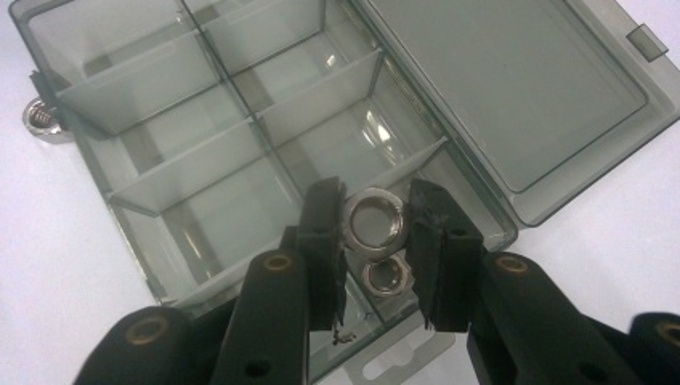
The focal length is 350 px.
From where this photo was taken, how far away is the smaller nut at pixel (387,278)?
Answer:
12.6 cm
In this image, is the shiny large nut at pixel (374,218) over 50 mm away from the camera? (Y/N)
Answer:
Y
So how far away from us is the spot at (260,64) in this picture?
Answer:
19.0 cm
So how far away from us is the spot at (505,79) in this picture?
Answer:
19.6 cm
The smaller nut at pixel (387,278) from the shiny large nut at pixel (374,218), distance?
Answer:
4.1 cm
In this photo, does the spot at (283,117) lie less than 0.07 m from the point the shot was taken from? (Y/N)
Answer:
N
